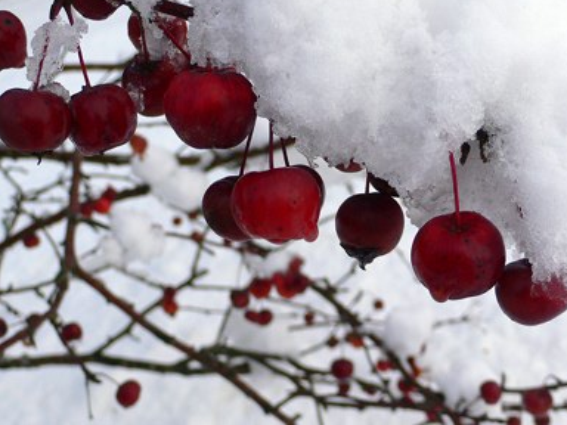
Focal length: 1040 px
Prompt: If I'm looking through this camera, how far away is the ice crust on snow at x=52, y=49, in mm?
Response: Around 256 millimetres.

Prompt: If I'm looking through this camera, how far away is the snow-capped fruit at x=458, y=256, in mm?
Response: Around 213 millimetres.

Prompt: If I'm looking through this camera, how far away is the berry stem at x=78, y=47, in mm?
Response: Around 252 millimetres.

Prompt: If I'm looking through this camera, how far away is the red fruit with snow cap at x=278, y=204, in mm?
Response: Around 223 millimetres.

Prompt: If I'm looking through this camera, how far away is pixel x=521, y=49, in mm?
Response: Around 220 millimetres.

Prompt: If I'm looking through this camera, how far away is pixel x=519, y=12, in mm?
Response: Around 224 millimetres.

